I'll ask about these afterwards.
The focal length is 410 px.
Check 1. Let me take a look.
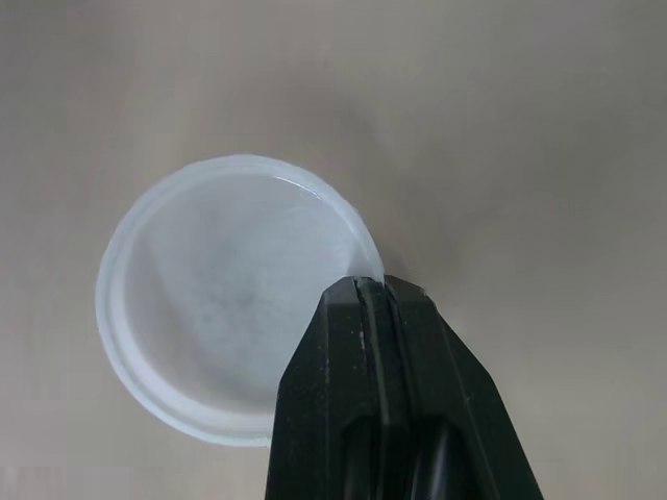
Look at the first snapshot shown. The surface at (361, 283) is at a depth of 8.8 cm.
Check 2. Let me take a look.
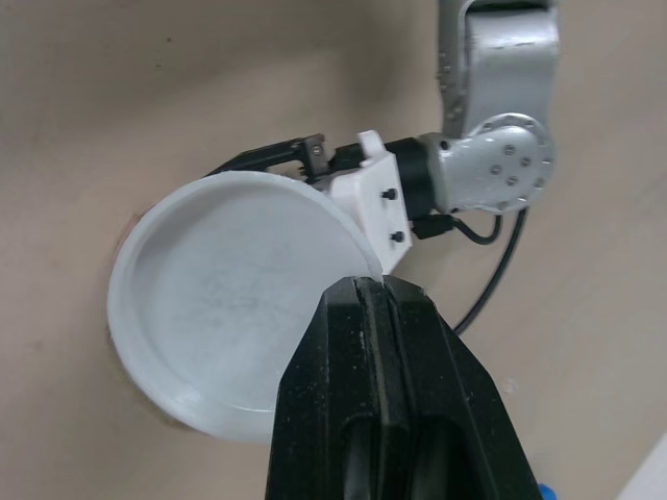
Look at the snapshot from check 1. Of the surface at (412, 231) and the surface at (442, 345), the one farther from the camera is the surface at (412, 231).
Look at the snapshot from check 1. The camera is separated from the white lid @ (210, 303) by 10.5 cm.
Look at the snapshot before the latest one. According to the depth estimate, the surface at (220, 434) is 9.2 cm from the camera.
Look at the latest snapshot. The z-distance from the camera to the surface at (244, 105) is 23.3 cm.
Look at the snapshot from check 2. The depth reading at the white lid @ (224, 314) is 11.2 cm.
